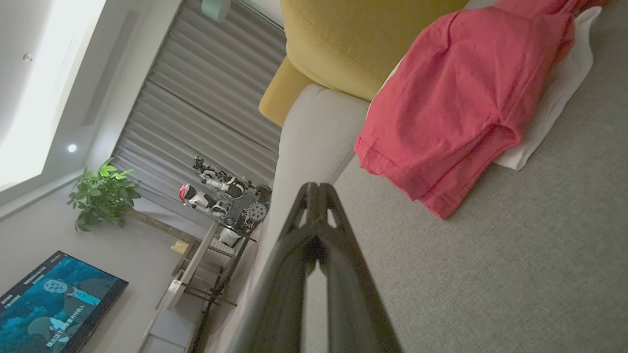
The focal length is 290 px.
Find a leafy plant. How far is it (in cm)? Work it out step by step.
Location: (104, 192)
Opposite edges: (85, 231), (118, 170)
Apparent size = √((118 - 85)² + (231 - 170)²) = 69 px
Real size ≈ 71.9 cm
Depth = focal length · real size / apparent size = 290 · 71.9 / 69 = 302.2 cm
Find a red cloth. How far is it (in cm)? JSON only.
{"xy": [452, 109], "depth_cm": 22.6}
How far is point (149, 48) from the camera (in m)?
3.368
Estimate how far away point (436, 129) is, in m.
0.235
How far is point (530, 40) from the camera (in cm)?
18.2
